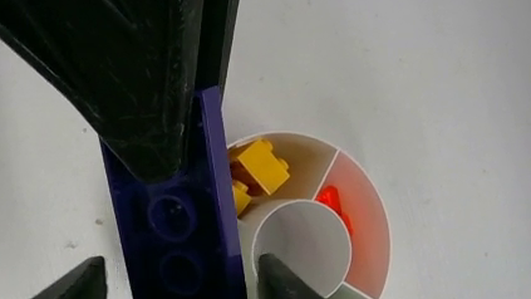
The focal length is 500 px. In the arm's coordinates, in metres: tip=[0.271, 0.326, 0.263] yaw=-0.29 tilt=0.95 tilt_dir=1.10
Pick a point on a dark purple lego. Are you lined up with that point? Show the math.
Dark purple lego: at (178, 235)
Where the gripper would land, going straight down: (182, 266)
Offset right in the image ≈ -0.005 m
Offset up in the image ≈ 0.009 m
Image right, in the arm's axes = (cos(yaw), sin(yaw)) = (cos(-0.29), sin(-0.29)) = (0.958, -0.286)
Image up, in the arm's axes = (-sin(yaw), cos(yaw)) = (0.286, 0.958)
Move = offset right × image right + offset up × image up = -0.005 × (0.958, -0.286) + 0.009 × (0.286, 0.958) = (-0.002, 0.010) m
Goal = tip + move = (0.271, 0.326) + (-0.002, 0.010) = (0.269, 0.336) m
Distance to move = √((-0.002)² + 0.010²) = 0.010 m
Lined up (within 0.02 m)? 0.010 < 0.02, so yes
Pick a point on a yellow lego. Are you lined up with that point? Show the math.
Yellow lego: at (256, 167)
Where the gripper would land, going straight down: (182, 266)
Offset right in the image ≈ 0.077 m
Offset up in the image ≈ 0.048 m
Image right, in the arm's axes = (cos(yaw), sin(yaw)) = (cos(-0.29), sin(-0.29)) = (0.958, -0.286)
Image up, in the arm's axes = (-sin(yaw), cos(yaw)) = (0.286, 0.958)
Move = offset right × image right + offset up × image up = 0.077 × (0.958, -0.286) + 0.048 × (0.286, 0.958) = (0.087, 0.024) m
Goal = tip + move = (0.271, 0.326) + (0.087, 0.024) = (0.358, 0.350) m
Distance to move = √(0.087² + 0.024²) = 0.090 m
Lined up (within 0.02 m)? 0.090 ≥ 0.02, so no
